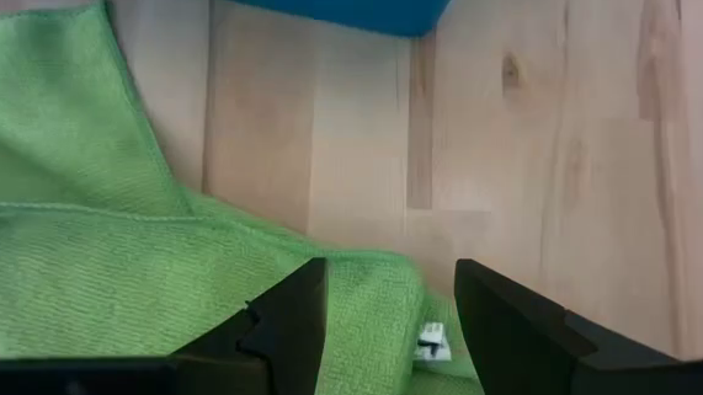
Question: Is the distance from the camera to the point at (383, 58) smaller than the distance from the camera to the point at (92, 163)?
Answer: no

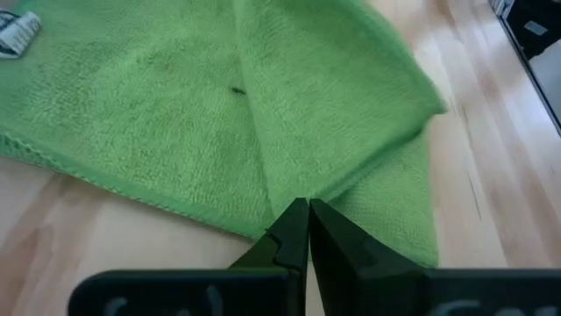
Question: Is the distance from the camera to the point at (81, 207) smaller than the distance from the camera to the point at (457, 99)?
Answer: yes

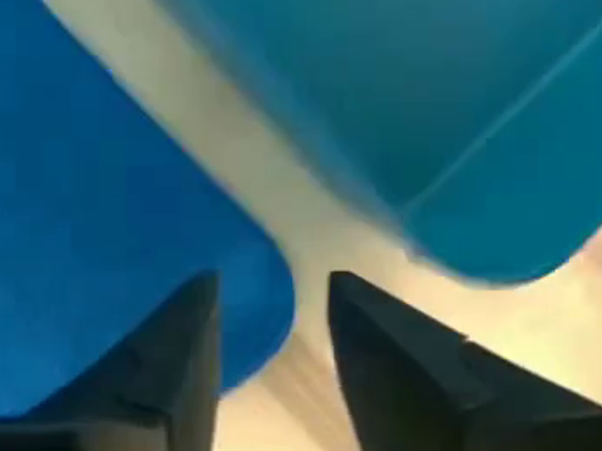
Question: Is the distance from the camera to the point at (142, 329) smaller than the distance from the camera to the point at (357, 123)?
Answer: yes

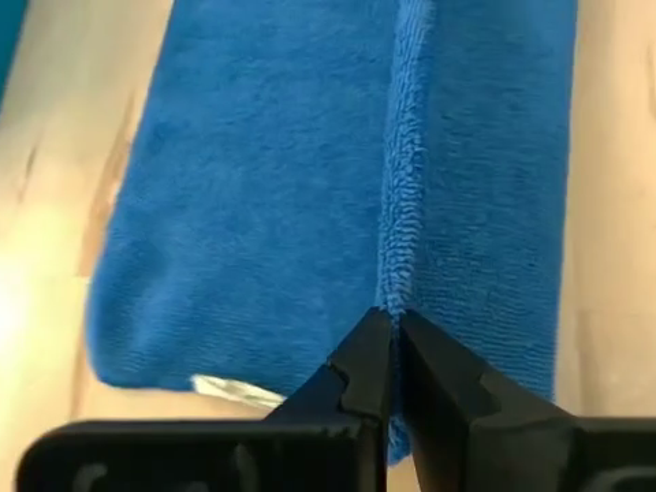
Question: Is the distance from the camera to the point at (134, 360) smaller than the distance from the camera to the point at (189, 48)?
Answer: yes

